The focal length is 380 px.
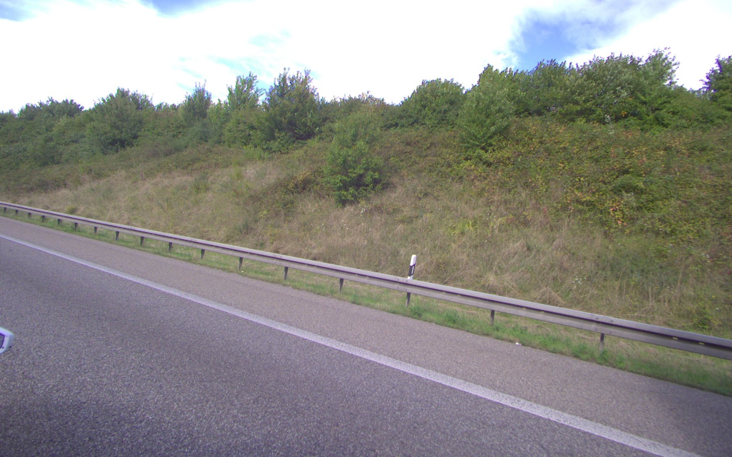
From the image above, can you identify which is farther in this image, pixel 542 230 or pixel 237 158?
pixel 237 158

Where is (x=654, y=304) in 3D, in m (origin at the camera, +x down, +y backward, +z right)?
(1.61, -9.61, 7.33)

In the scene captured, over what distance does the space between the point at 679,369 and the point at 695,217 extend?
6985mm

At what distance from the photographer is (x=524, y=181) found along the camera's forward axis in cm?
1609

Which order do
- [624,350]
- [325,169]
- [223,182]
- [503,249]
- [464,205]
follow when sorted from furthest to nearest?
1. [223,182]
2. [325,169]
3. [464,205]
4. [503,249]
5. [624,350]

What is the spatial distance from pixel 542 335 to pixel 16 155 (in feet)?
190

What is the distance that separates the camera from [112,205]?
24707 mm

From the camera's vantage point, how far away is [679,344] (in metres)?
6.12

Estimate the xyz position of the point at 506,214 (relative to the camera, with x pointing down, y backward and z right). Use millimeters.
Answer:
(-930, -15154, 5595)

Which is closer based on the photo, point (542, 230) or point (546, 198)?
point (542, 230)

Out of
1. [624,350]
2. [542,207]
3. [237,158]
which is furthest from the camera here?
[237,158]

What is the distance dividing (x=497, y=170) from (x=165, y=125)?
36.5m

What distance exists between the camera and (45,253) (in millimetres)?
9888

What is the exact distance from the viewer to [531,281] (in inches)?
444

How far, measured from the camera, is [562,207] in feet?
46.8

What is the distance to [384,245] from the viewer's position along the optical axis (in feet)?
48.1

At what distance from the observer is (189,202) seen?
23.6 meters

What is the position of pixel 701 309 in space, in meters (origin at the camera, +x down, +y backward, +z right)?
(1.63, -8.98, 7.98)

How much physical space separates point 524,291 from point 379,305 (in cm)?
485

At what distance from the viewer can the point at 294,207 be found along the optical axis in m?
19.4

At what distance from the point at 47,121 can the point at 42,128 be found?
2.60m

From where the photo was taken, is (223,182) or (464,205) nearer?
(464,205)

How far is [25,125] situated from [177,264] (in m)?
72.3
